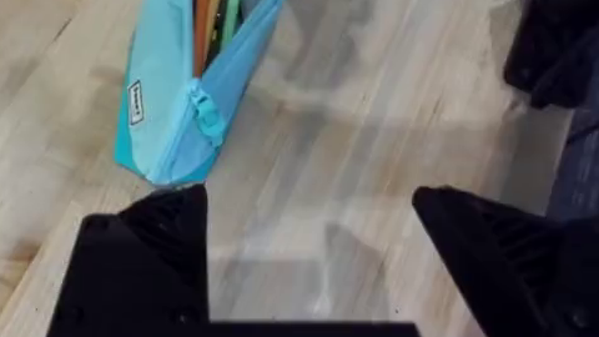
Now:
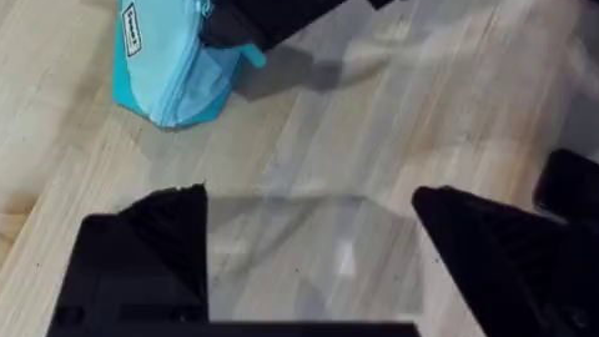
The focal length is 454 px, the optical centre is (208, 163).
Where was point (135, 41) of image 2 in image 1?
[138, 112]
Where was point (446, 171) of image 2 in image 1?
[404, 231]
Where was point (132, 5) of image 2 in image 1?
[138, 82]
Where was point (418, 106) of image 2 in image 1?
[379, 174]
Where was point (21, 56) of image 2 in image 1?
[34, 120]
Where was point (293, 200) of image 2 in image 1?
[271, 253]
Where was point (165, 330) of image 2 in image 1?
on the gripper
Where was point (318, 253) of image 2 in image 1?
[293, 303]
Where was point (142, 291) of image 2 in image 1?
on the gripper
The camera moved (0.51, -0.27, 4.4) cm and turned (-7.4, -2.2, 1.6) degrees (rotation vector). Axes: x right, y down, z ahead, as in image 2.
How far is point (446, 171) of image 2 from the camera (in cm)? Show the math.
Same point in image 1: (404, 231)
Lens distortion: small
Without the rotation = (404, 231) rotated by (7.4, 2.2, -1.6) degrees = (424, 167)
Disparity in x = 424 - 446 = -22 px
Pixels from centre = 424 - 208 = 216 px
Depth = (focal length * move right - pixels from centre * move ahead) / disparity = (454 * 0.51 - 216 * 4.4) / (-22) = (231.54 - 950.4) / (-22) = -718.86 / (-22) = 32.7 cm
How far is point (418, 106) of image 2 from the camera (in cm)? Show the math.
Same point in image 1: (379, 174)
Lens distortion: small
Without the rotation = (379, 174) rotated by (7.4, 2.2, -1.6) degrees = (400, 110)
Disparity in x = 400 - 418 = -18 px
Pixels from centre = 400 - 208 = 192 px
Depth = (focal length * move right - pixels from centre * move ahead) / disparity = (454 * 0.51 - 192 * 4.4) / (-18) = (231.54 - 844.8) / (-18) = -613.26 / (-18) = 34.1 cm
